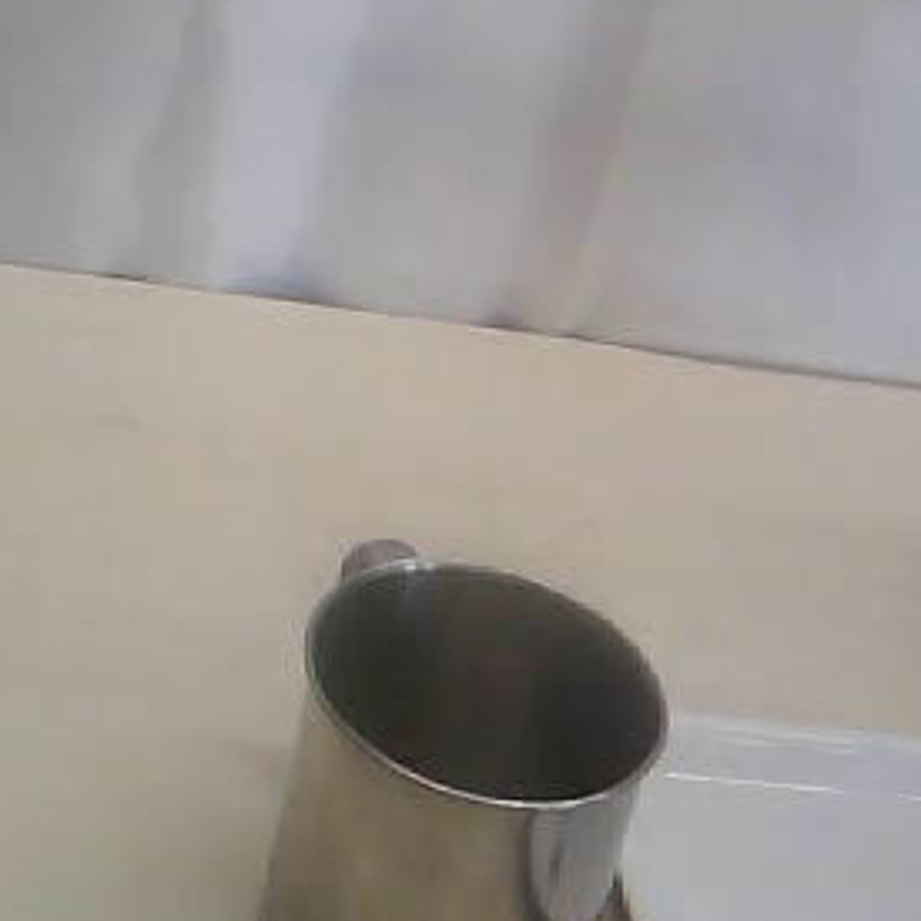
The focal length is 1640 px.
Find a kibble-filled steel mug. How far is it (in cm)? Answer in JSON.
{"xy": [487, 725], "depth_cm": 40.8}
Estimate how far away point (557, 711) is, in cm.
39.6
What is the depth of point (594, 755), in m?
0.381
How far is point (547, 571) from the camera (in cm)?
55.9
